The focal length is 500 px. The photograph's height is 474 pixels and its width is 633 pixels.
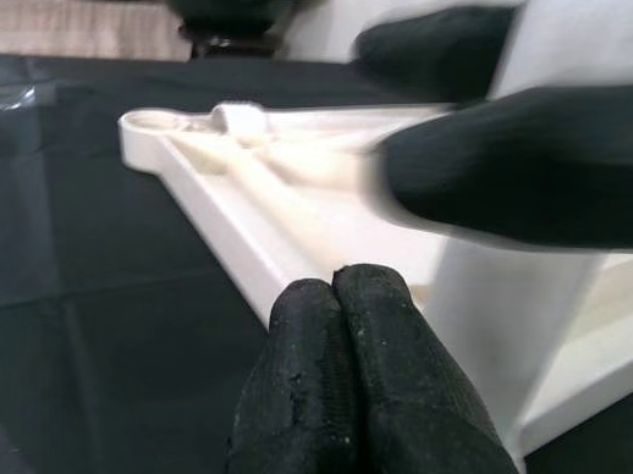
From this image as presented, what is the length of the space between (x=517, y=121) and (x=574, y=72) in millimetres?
33

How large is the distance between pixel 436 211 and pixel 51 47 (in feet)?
4.231

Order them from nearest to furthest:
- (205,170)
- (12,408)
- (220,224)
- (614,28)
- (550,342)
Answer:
(614,28)
(550,342)
(12,408)
(220,224)
(205,170)

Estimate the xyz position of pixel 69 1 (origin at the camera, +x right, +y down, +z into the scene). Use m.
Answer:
(-0.550, -0.523, 1.085)

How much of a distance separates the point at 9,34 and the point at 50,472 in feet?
3.942

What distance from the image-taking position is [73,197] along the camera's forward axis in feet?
1.034

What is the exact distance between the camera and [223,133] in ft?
1.214

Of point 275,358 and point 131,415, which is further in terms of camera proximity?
point 131,415

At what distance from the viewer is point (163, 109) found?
485mm

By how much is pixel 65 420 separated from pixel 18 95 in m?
0.386

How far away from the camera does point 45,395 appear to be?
18.4 centimetres

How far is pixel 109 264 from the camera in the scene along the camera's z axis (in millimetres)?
261

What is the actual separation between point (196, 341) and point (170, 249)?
0.077 metres

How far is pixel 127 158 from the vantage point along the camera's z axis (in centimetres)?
36.5

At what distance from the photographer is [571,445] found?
7.90 inches

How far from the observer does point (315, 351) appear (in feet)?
0.220

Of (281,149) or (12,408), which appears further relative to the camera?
(281,149)

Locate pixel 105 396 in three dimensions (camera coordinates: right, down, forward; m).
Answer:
(-0.081, 0.062, 0.188)

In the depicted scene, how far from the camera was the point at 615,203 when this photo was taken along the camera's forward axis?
6.4cm

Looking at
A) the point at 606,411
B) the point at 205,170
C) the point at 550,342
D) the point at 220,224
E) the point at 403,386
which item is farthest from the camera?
the point at 205,170

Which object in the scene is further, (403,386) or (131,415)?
(131,415)

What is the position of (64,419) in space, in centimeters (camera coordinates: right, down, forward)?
(-9.2, 6.6, 17.6)
